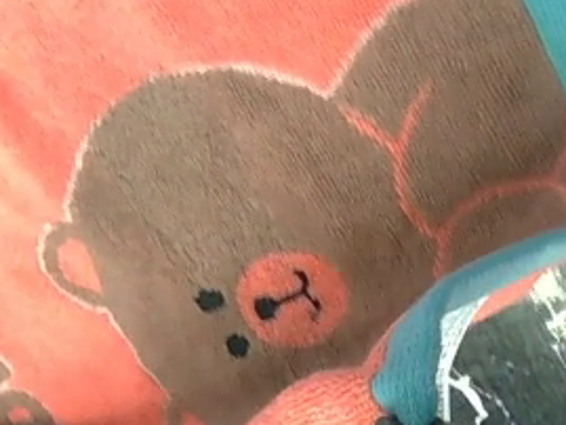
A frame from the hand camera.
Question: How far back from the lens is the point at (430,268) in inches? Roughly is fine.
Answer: 10 inches.

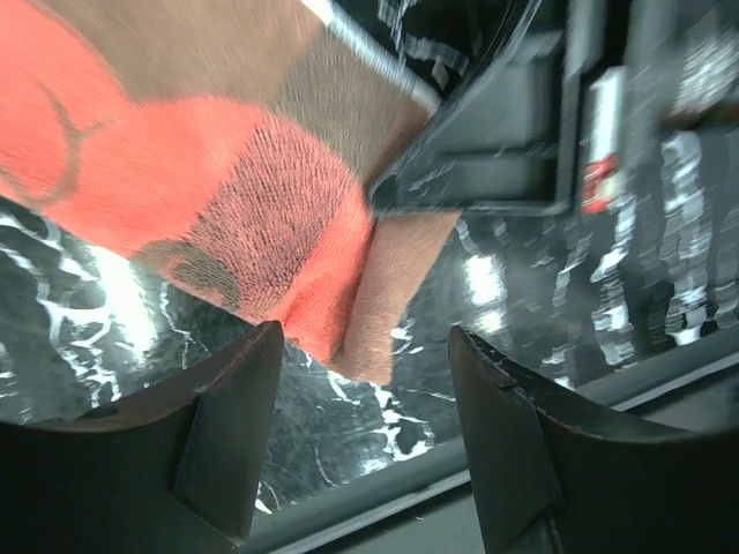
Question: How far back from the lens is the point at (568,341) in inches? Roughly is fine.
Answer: 11 inches.

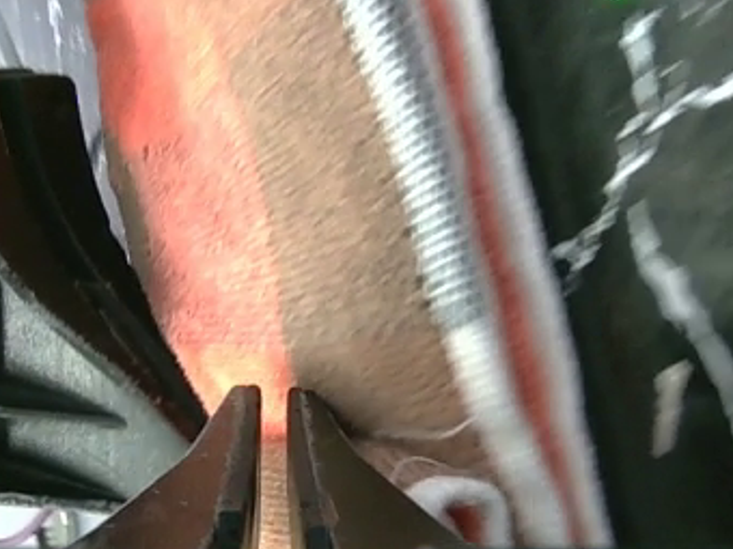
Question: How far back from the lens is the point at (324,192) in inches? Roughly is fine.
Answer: 5 inches.

